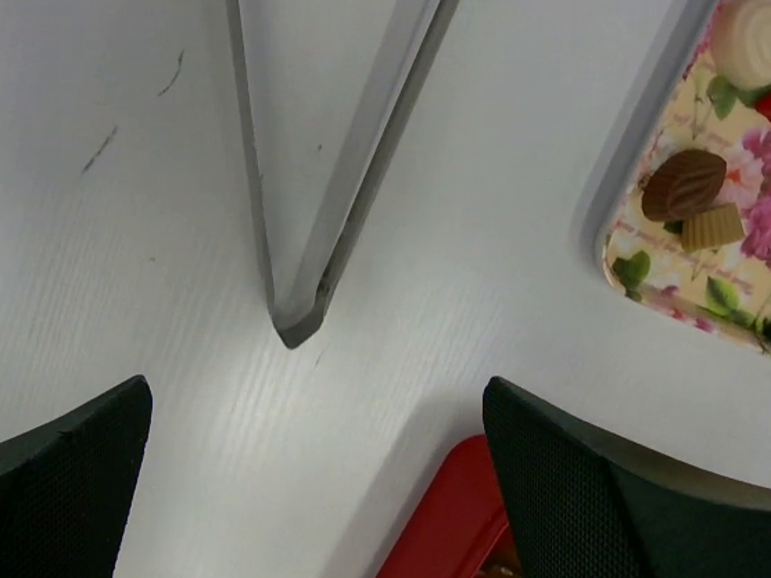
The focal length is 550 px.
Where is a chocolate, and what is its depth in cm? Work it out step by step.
Position in the image: (682, 187)
Opposite edges: (662, 165), (705, 208)
Size in the image = √((705 − 662)² + (208 − 165)²) = 61 px
True size ≈ 2.7 cm
Distance from the camera = focal length × true size ÷ size in the image = 550 × 2.7 ÷ 61 = 24.3 cm
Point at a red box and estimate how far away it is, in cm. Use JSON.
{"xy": [458, 521], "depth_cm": 24.7}
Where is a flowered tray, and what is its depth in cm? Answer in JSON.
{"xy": [717, 291], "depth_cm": 27.0}
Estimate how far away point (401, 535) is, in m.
0.286
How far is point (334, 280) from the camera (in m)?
0.243
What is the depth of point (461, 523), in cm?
24.4
